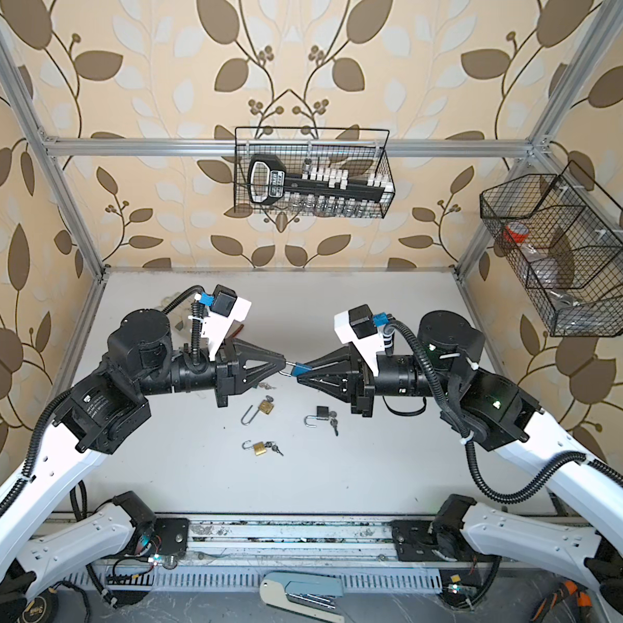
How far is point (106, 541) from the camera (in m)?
0.59
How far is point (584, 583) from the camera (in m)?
0.48
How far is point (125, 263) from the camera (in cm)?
126.1
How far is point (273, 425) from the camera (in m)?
0.91
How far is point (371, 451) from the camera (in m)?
0.86
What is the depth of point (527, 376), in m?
0.98
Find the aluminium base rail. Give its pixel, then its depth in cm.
(214, 541), 76.6 cm
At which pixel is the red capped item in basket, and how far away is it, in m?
(516, 232), 0.892 m
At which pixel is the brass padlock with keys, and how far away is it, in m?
(259, 448), 0.862 m
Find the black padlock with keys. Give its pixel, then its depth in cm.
(322, 412), 91.5 cm
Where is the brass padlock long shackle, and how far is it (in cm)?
(266, 405), 93.3 cm
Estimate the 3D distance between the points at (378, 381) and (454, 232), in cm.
84.2
